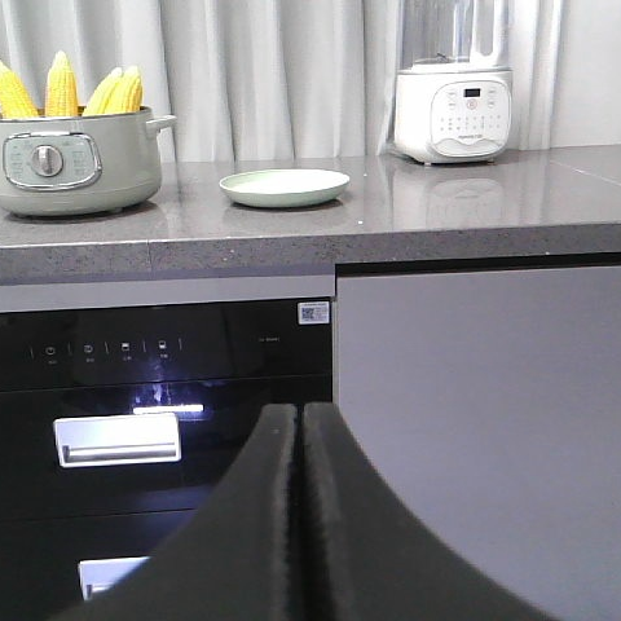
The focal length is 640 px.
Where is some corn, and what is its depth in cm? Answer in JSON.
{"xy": [9, 91], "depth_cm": 92.0}
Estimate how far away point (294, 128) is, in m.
1.364
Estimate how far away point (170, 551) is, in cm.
7.1
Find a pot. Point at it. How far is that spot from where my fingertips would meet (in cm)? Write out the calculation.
Where the fingertips would meet: pixel (307, 451), depth ≈ 12.0 cm
Pot: pixel (56, 164), depth ≈ 81.5 cm
Forward = object depth − fingertip depth = 81.5 − 12.0 = 69.5 cm
Right of the fingertips ≈ -32.0 cm
Down from the fingertips ≈ -19.3 cm
Total distance = √(forward² + right² + down²) = √(69.5² + (-32.0)² + (-19.3)²) = 78.9 cm
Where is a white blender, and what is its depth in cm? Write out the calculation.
Pixel: (452, 117)
Opposite edges: (397, 82), (510, 82)
Span in pixels = 510 − 397 = 113 px
Real span ≈ 20.3 cm
Distance from the camera = focal length × real span / span in pixels = 640 × 20.3 / 113 = 115.0 cm
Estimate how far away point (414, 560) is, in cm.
6.9
